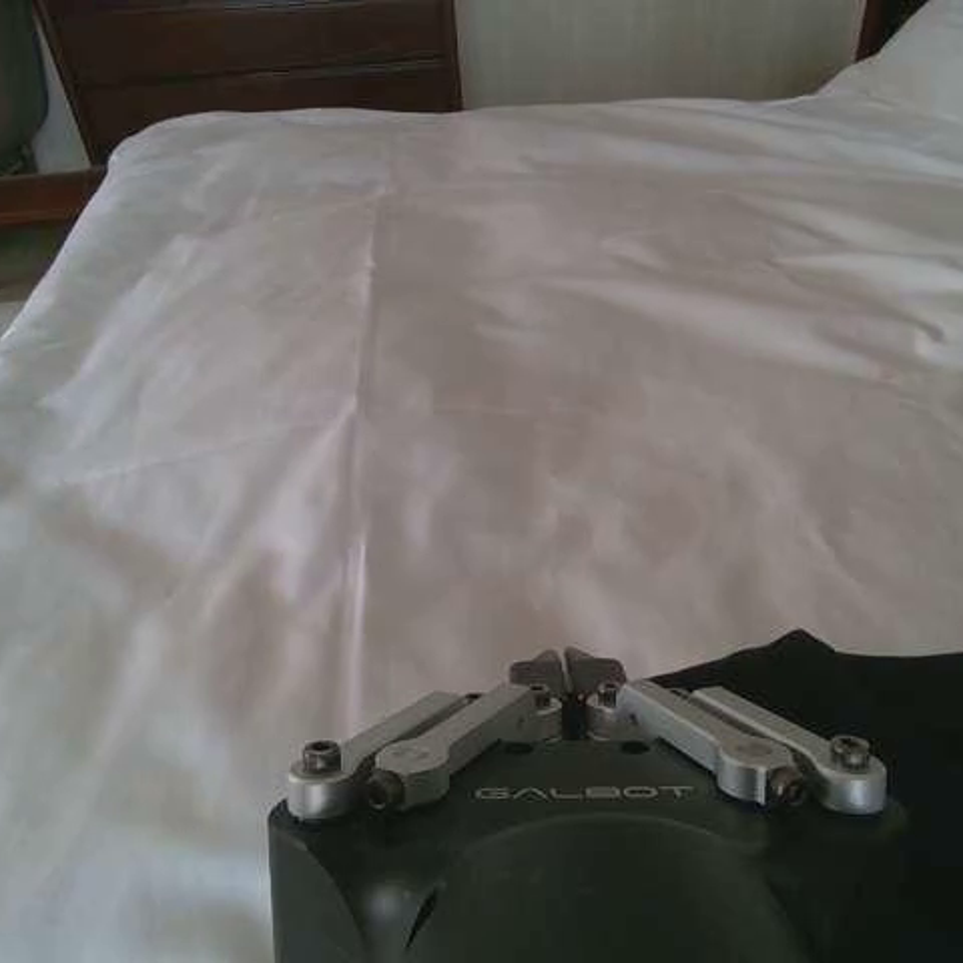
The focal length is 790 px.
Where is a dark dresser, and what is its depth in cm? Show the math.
Position in the image: (141, 61)
Endpoints: (65, 81), (458, 81)
Apparent size = 458 − 65 = 393 px
Actual size ≈ 111.2 cm
Distance from the camera = focal length × actual size / apparent size = 790 × 111.2 / 393 = 223.5 cm
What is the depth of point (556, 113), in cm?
106.3
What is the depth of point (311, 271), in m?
0.625
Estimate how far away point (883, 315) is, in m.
0.541
